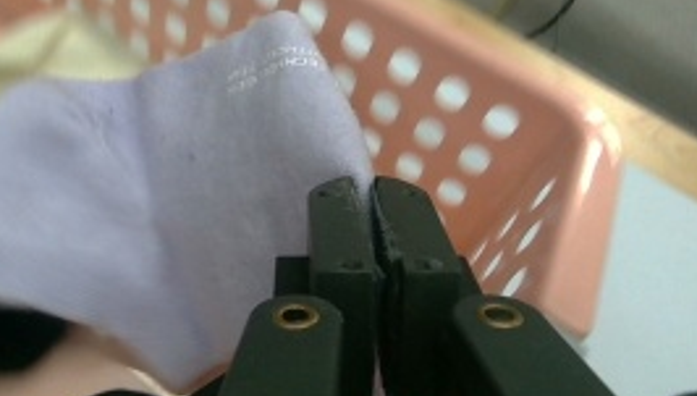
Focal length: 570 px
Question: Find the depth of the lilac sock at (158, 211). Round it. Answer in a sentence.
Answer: The estimated depth of the lilac sock at (158, 211) from the camera is 15 centimeters.

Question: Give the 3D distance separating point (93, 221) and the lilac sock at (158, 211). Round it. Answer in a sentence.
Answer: Taking depth into account, point (93, 221) and the lilac sock at (158, 211) are 2 centimeters apart.

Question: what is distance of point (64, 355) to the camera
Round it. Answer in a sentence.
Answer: The picture puts point (64, 355) at a depth of 16 centimeters.

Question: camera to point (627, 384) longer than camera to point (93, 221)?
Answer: Yes

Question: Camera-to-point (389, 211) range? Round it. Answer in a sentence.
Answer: From the lens, point (389, 211) is about 9 centimeters away.

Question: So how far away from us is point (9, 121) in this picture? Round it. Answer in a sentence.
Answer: Point (9, 121) lies at roughly 15 centimeters from the camera.

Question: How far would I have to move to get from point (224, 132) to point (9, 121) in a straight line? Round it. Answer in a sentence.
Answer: The Euclidean distance from point (224, 132) to point (9, 121) measures 6 centimeters.

